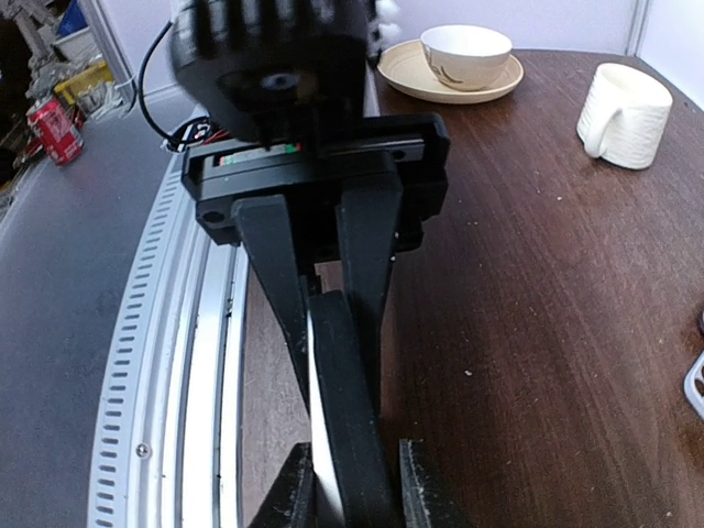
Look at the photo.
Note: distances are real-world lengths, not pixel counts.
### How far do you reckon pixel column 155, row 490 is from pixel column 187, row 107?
About 20.7 inches, straight-line.

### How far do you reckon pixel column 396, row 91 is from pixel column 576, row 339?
About 14.8 inches, straight-line.

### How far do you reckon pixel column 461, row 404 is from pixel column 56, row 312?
About 15.3 inches, straight-line.

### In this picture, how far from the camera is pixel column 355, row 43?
That's 2.4 inches.

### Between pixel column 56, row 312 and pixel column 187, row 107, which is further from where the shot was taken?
The more distant is pixel column 187, row 107.

